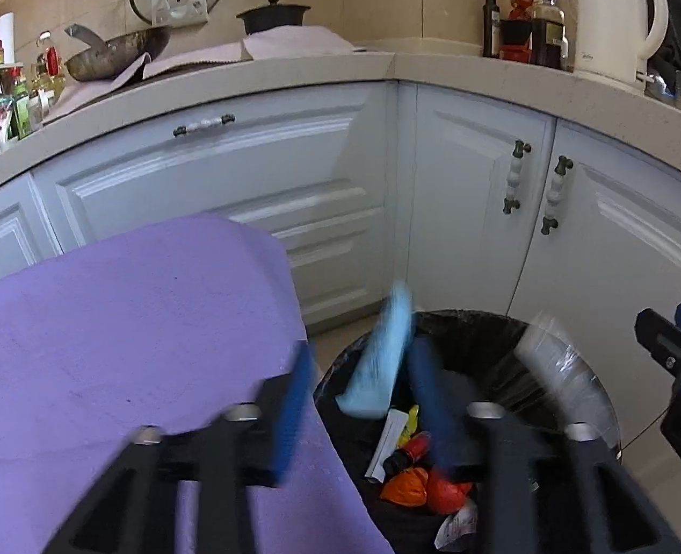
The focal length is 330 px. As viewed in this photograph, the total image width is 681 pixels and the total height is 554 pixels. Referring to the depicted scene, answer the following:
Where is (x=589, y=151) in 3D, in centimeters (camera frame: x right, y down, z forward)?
(31.5, -15.8, 30.8)

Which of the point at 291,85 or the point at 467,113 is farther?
the point at 291,85

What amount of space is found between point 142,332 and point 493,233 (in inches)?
21.27

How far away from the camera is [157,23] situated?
679 mm

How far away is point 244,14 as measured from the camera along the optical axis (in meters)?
0.638

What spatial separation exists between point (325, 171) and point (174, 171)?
32.6cm

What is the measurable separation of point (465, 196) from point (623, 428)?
19.97 inches

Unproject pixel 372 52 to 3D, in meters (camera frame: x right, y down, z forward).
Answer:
(0.059, -0.467, 0.571)

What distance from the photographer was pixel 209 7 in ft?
2.397

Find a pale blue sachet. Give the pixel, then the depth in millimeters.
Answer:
[376,363], 117 millimeters

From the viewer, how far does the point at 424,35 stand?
63.8 centimetres

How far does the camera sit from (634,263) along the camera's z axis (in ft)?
0.956

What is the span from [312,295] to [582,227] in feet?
2.269

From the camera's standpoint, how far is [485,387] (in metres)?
0.319

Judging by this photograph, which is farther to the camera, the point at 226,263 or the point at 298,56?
the point at 298,56

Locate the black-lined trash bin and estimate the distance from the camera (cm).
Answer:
(470, 326), 32.4 cm

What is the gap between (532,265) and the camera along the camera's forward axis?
0.470m

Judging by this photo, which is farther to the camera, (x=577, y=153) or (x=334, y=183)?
(x=334, y=183)

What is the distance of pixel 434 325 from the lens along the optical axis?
32.8 centimetres

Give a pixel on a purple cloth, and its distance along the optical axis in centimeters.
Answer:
(105,336), 21.7 centimeters
